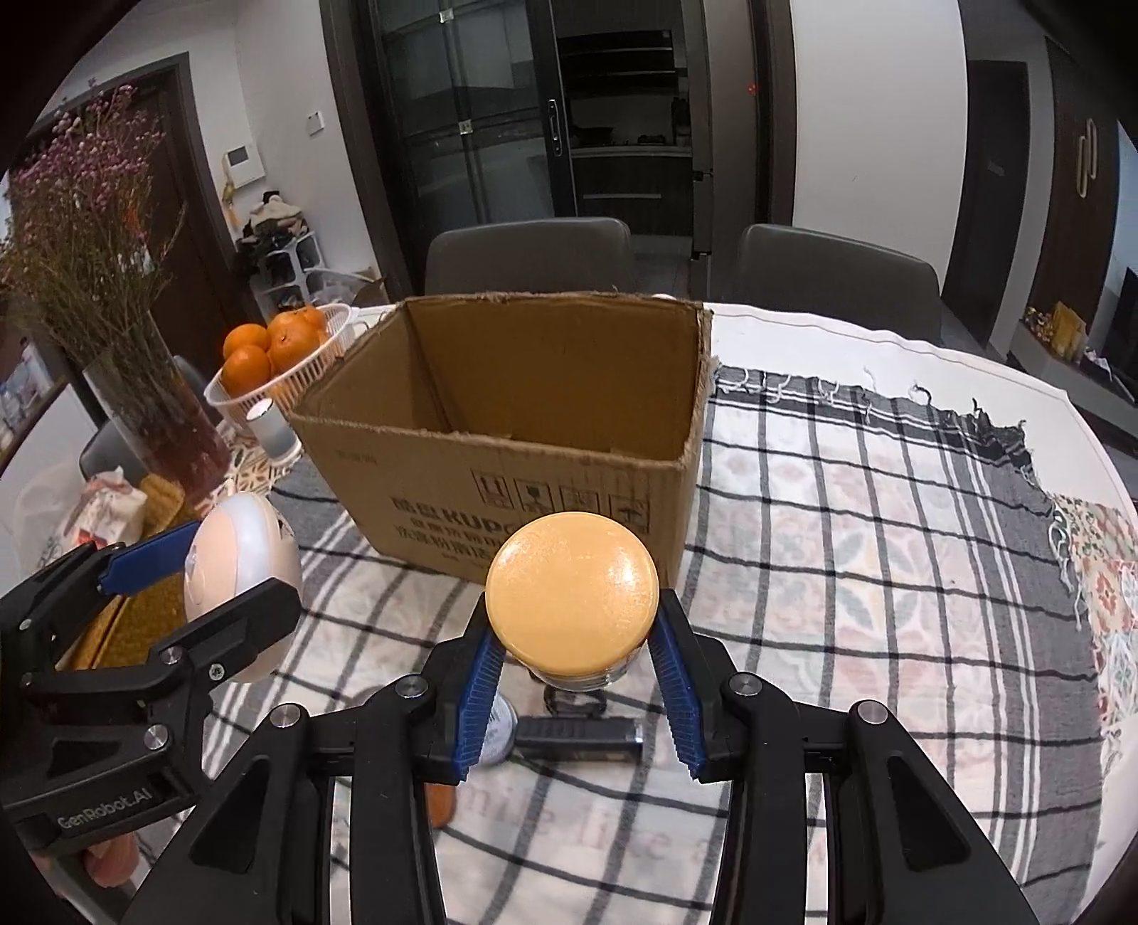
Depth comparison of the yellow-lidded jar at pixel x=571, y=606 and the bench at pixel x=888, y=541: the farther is the bench.
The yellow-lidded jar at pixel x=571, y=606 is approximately 40 mm in width.
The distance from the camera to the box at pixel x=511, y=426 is 377 mm.
